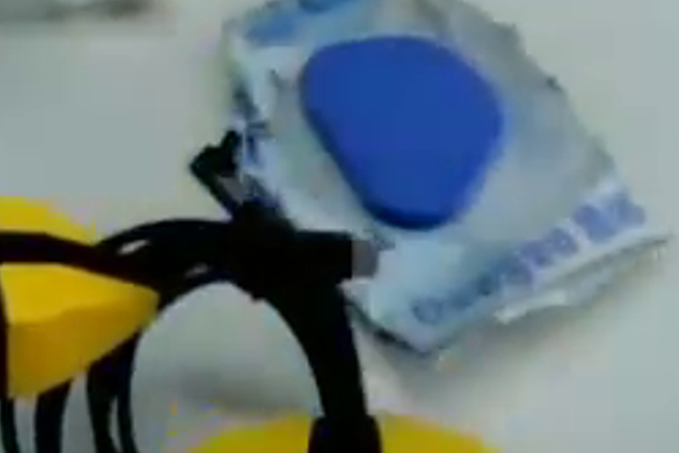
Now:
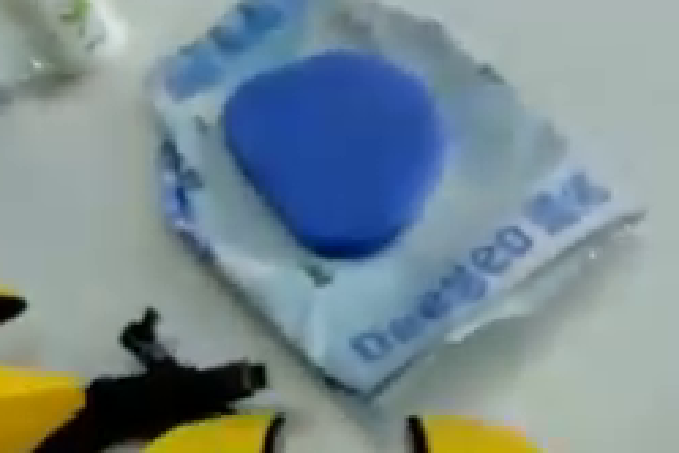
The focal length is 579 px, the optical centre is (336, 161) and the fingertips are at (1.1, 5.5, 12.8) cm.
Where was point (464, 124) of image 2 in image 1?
[525, 127]
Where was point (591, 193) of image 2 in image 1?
[631, 213]
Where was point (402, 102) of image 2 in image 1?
[470, 95]
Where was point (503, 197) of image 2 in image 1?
[553, 200]
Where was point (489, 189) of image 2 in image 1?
[542, 190]
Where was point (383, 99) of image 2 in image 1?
[453, 89]
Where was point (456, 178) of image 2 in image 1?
[514, 175]
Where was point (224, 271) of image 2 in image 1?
[290, 221]
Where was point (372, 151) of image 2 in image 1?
[439, 135]
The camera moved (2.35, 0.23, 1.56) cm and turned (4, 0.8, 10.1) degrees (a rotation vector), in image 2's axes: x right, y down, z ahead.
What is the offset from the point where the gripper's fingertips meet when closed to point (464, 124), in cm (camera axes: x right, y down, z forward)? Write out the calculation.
Match in image 1: (525, 127)
Lens distortion: too large to triangulate
Depth by eye ≈ 20.2 cm
Right of the camera = (x - centre x) * depth / focal length = (464 - 336) * 20.2 / 579 = 4.5 cm
Down from the camera = (y - centre y) * depth / focal length = (124 - 161) * 20.2 / 579 = -1.3 cm
From the fingertips = (right, down, depth) - fingertips = (4.5, -1.3, 20.2) - (1.1, 5.5, 12.8) = (3.4, -6.8, 7.4) cm
Between the fingers? no
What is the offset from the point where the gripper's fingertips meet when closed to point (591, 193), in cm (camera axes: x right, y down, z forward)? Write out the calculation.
Match in image 1: (631, 213)
Lens distortion: too large to triangulate
Depth by eye ≈ 16.2 cm
Right of the camera ≈ 7.7 cm
Down from the camera ≈ 1.0 cm
From the fingertips = (right, down, depth) - fingertips = (7.7, 1.0, 16.2) - (1.1, 5.5, 12.8) = (6.6, -4.5, 3.4) cm
Between the fingers? no
